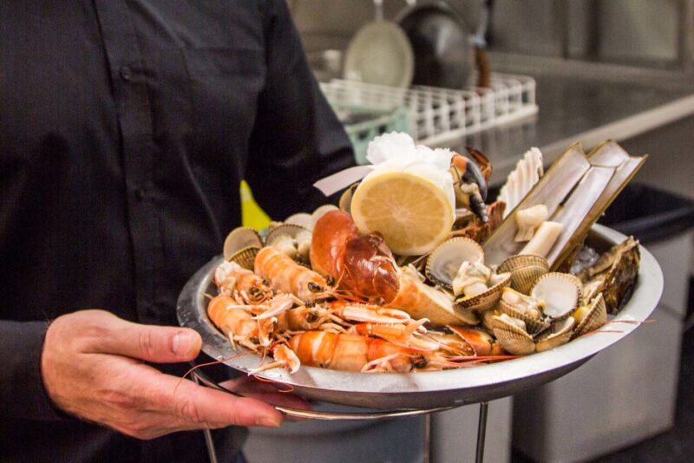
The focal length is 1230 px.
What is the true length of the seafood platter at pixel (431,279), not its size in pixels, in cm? 33.3 centimetres
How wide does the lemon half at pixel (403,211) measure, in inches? 2.9 inches
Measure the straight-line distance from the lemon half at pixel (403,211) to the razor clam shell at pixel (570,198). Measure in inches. 6.5 inches
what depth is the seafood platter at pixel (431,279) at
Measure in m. 0.895 metres
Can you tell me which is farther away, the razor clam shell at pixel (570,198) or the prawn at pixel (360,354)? The razor clam shell
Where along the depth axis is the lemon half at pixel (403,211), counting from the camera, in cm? 87.6 centimetres
